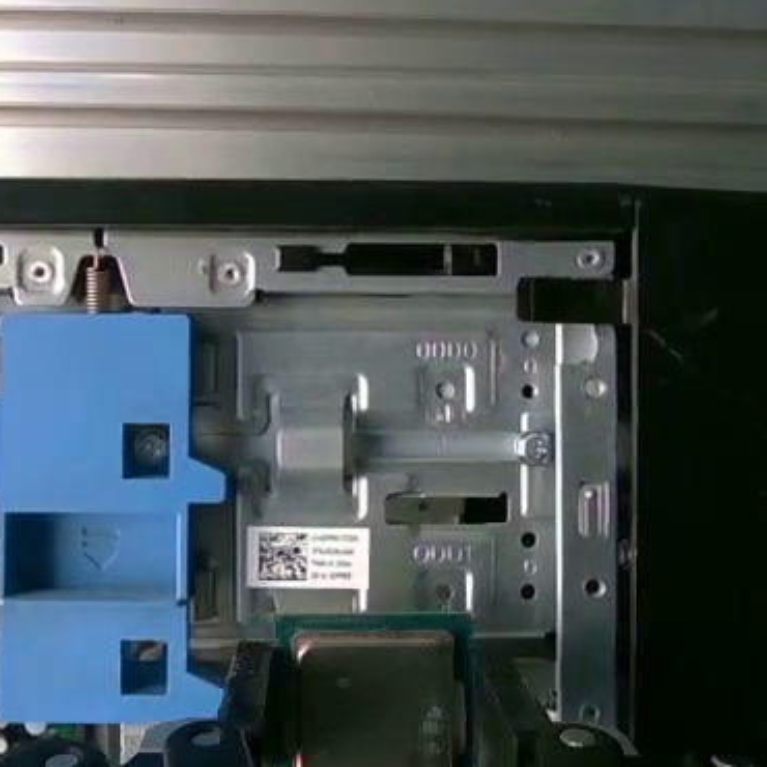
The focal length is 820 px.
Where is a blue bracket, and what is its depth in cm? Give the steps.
Pixel: (100, 481)
Edge pixels: (109, 316), (109, 722)
Span in the image = 722 - 316 = 406 px
Real span ≈ 8.1 cm
Depth = focal length * real span / span in the image = 820 * 8.1 / 406 = 16.4 cm
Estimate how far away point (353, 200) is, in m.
0.167
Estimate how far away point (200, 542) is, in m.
0.173
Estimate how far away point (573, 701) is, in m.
0.167
